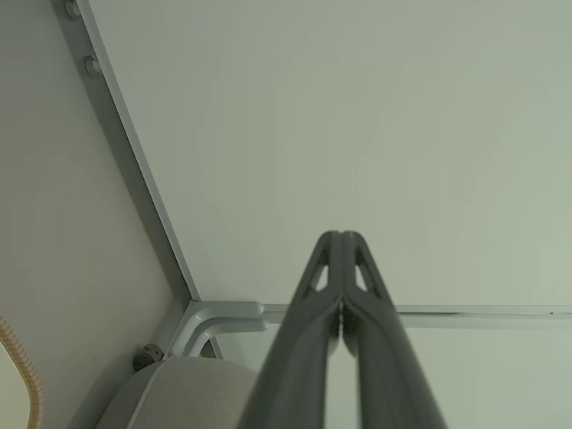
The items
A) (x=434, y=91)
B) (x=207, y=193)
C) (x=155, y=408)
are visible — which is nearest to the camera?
(x=434, y=91)

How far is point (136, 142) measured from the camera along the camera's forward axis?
73.1 centimetres

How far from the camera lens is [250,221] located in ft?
2.57

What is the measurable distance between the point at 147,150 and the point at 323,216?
35.9 centimetres

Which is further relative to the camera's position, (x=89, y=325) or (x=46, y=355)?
(x=89, y=325)

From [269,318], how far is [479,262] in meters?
0.51

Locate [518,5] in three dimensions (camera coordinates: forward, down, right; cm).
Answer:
(48.5, -29.5, 32.5)

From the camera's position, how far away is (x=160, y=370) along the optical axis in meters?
0.75

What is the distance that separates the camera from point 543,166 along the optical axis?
59.7 cm

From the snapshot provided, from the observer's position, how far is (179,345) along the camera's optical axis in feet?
2.96

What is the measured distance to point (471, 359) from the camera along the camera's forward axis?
89.4cm

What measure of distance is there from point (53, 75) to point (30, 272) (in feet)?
1.04

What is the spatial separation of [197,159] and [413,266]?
49.3cm

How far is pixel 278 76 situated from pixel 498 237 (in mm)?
519

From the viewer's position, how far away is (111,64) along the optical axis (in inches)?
25.87

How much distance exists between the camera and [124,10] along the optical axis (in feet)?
1.98

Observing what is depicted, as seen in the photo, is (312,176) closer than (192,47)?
No

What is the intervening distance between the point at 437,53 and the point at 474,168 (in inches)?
8.33

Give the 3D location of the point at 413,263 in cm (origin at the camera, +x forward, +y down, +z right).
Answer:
(77.3, 10.4, 27.4)

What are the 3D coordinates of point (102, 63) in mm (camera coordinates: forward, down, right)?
(660, -253, -306)

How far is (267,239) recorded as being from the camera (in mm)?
804

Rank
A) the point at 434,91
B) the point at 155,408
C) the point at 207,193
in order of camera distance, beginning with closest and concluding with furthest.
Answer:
the point at 434,91 < the point at 155,408 < the point at 207,193

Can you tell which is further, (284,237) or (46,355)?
(284,237)
